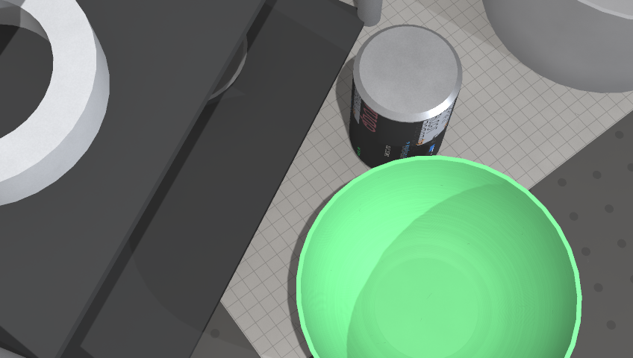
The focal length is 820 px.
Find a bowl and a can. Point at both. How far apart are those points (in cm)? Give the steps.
Bowl: pixel (437, 268), depth ≈ 61.4 cm
Can: pixel (402, 94), depth ≈ 54.6 cm
Difference in the image plane ≈ 12.7 cm
Depth difference = 61.4 - 54.6 = 6.8 cm
Total distance = √(difference in the image plane² + depth difference²) = √(12.7² + 6.8²) = 14.4 cm
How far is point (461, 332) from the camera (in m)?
0.597
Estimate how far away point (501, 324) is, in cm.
59.3
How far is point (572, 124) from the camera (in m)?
0.657
